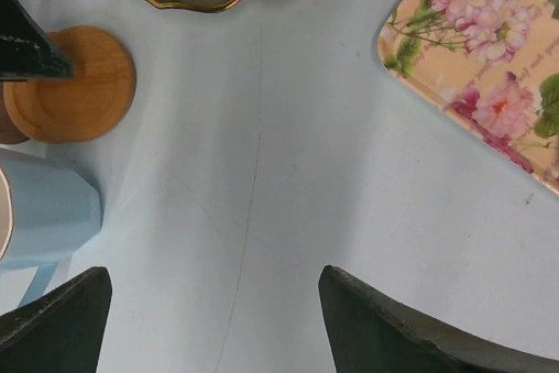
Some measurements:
> A vertical line starts at the photo's centre and slides sideways. To reach a side edge without ever crossing the floral tray @ [472, 39], which way should it slide, right or left?
Left
> Would a gripper starting at the left edge of the image have more or less risk of hitting the floral tray @ [472, 39] than one at the right edge?
Less
